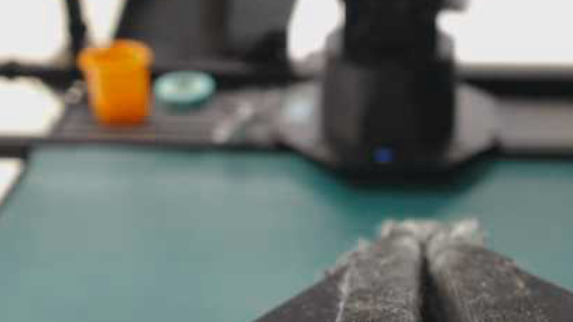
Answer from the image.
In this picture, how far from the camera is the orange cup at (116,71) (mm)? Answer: 794 mm
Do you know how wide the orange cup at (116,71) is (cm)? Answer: 5.3 cm
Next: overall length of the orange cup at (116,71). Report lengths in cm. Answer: 7.5 cm
